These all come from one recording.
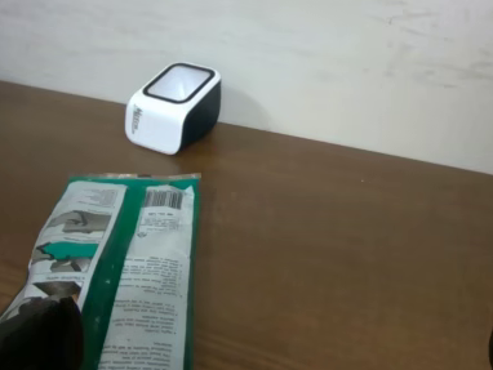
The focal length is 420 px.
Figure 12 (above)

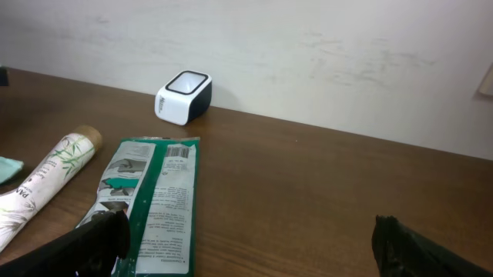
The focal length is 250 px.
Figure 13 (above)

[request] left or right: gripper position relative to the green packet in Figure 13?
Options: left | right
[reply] right
